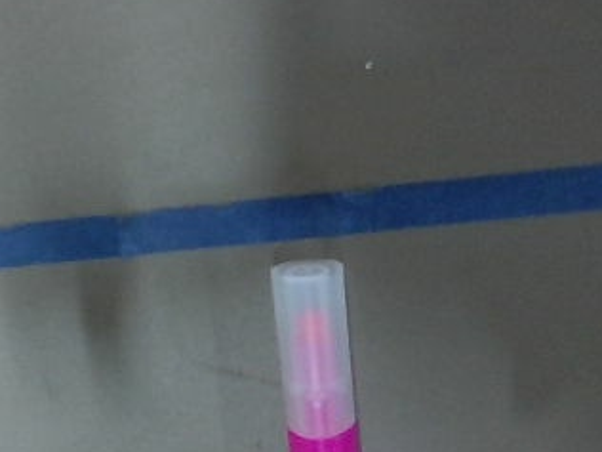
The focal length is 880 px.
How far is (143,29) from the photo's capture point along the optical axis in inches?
7.36

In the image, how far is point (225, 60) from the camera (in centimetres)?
18.9

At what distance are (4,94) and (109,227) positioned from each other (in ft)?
0.122

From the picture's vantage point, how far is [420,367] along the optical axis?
0.665 feet

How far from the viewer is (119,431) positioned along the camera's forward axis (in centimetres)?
20.5

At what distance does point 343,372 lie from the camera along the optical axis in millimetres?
195

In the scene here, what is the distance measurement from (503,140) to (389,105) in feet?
0.083

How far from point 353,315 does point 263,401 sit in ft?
0.095

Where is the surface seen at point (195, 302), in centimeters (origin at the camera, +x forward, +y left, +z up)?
(19.9, 2.4, -1.7)

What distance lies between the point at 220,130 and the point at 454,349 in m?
0.072

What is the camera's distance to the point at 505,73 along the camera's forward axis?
190mm

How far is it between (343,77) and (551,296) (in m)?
0.066

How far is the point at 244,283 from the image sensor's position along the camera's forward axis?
19.8 cm

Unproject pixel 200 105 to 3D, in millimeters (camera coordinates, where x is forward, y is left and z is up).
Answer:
(190, 22, 26)

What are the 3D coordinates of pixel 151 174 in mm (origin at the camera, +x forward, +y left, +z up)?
(193, 33, 11)

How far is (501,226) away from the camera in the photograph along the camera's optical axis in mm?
197

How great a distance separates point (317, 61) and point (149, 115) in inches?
1.49

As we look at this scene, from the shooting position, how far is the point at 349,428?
0.196 metres
